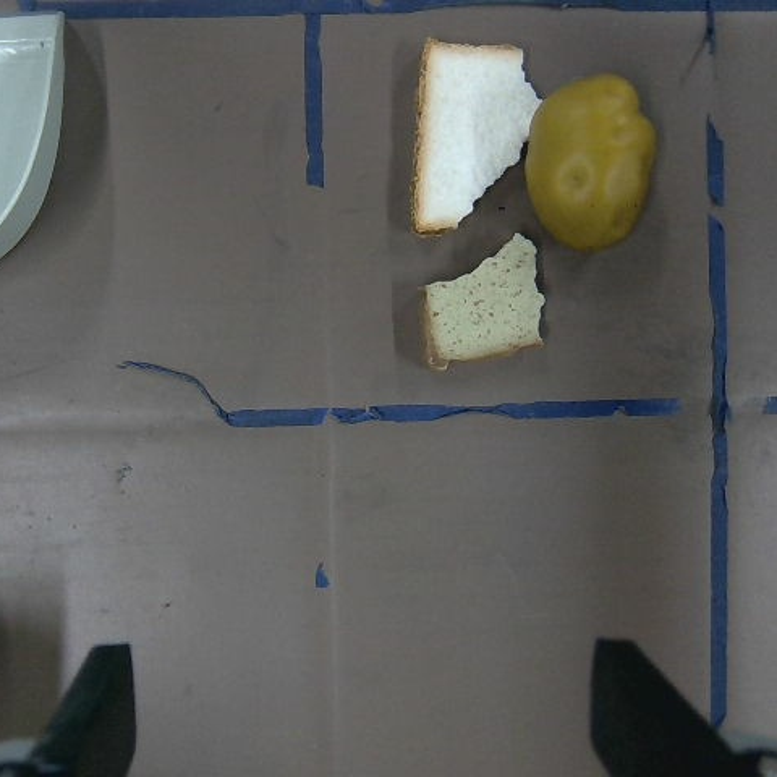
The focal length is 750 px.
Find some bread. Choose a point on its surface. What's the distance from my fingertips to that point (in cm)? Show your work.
Where the fingertips would meet: pixel (359, 659), depth ≈ 16.0 cm
Bread: pixel (475, 101), depth ≈ 42.3 cm
Forward = object depth − fingertip depth = 42.3 − 16.0 = 26.3 cm
Right of the fingertips ≈ 8.4 cm
Down from the fingertips ≈ -21.9 cm
Distance = √(forward² + right² + down²) = √(26.3² + 8.4² + (-21.9)²) = 35.2 cm
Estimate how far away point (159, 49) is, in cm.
43.6
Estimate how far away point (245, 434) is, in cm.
44.4
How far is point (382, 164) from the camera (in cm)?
44.1
